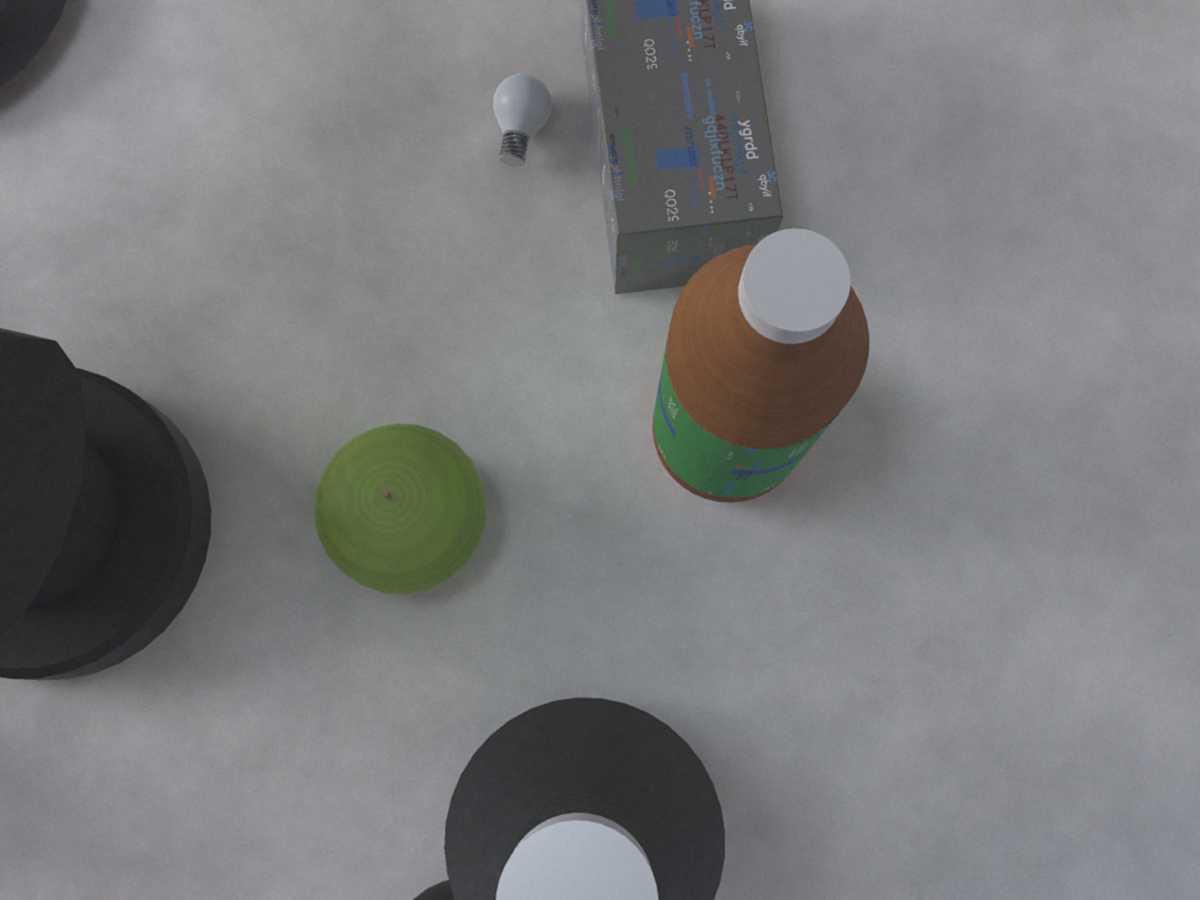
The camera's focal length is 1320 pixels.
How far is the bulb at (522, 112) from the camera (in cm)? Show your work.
True size ≈ 3.9 cm
Edges: (522, 74), (522, 165)
Size in the image = 165 - 74 = 91 px
Distance from the camera = focal length × true size / size in the image = 1320 × 3.9 / 91 = 56.6 cm
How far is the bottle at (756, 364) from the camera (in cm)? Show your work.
True size ≈ 6.3 cm
Edges: (678, 299), (829, 424)
Size in the image = √((829 - 678)² + (424 - 299)²) = 196 px
Distance from the camera = focal length × true size / size in the image = 1320 × 6.3 / 196 = 42.4 cm
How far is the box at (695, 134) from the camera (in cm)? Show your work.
True size ≈ 6.8 cm
Edges: (596, 148), (768, 125)
Size in the image = √((768 - 596)² + (148 - 125)²) = 174 px
Distance from the camera = focal length × true size / size in the image = 1320 × 6.8 / 174 = 51.6 cm
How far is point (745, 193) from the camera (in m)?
0.508
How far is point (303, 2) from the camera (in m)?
0.605
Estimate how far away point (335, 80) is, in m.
0.597
